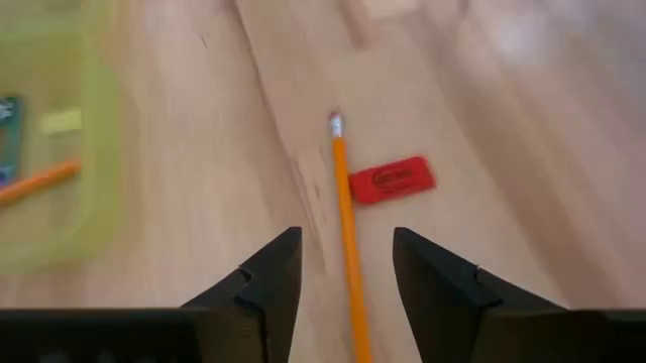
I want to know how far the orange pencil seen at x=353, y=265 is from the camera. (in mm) 168 mm.
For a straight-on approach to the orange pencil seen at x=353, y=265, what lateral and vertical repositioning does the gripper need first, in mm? 6 mm right / 42 mm down.
